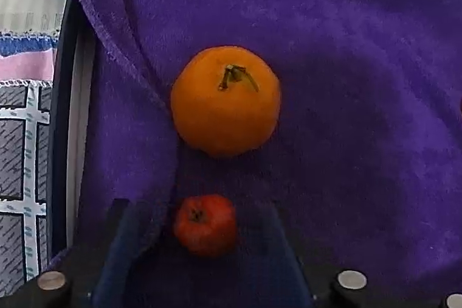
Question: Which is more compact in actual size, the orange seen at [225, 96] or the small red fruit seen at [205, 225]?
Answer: the small red fruit

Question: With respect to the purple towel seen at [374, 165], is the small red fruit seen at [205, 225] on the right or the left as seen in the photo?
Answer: left

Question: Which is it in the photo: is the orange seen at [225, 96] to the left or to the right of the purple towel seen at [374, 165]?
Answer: left

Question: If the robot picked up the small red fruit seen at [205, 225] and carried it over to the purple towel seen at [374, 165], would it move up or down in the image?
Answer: up

